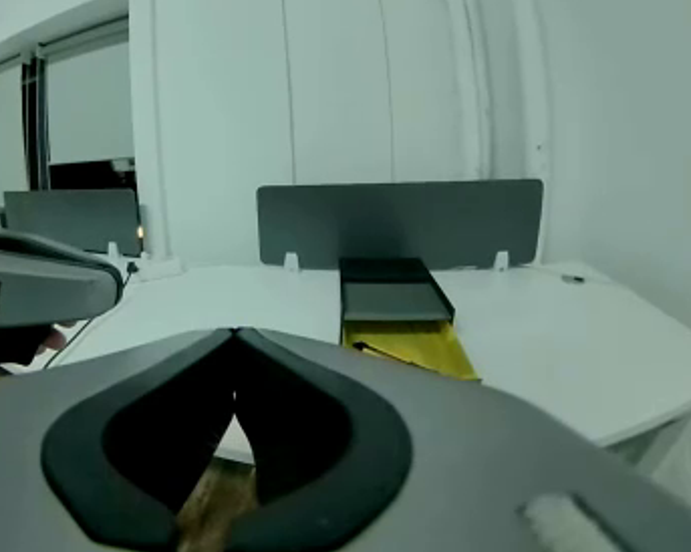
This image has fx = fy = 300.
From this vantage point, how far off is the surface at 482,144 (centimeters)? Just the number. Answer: 81.9
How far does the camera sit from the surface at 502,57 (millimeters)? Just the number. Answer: 808
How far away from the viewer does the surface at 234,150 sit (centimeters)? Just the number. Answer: 86.2
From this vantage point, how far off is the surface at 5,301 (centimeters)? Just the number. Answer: 8.3
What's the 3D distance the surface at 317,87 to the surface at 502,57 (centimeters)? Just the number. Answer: 60.1
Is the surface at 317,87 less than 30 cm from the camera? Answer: Nope.
